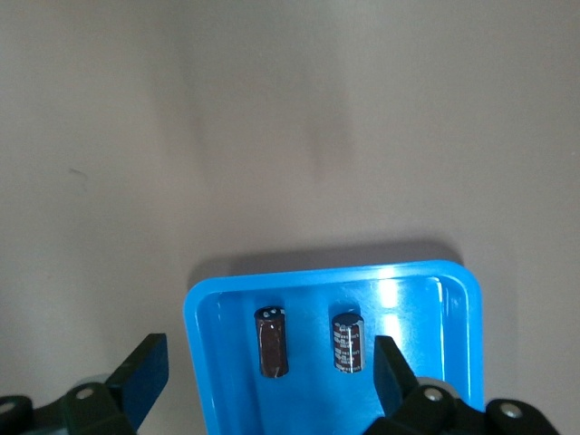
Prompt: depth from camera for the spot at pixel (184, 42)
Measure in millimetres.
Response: 303 mm

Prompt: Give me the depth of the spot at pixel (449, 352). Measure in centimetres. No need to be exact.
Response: 33 cm

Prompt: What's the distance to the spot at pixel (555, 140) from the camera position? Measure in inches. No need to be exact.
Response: 11 in

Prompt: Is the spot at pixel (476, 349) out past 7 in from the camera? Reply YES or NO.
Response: YES

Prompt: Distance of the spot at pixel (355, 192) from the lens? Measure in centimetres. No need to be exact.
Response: 31 cm

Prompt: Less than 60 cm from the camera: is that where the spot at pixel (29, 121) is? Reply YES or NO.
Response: YES

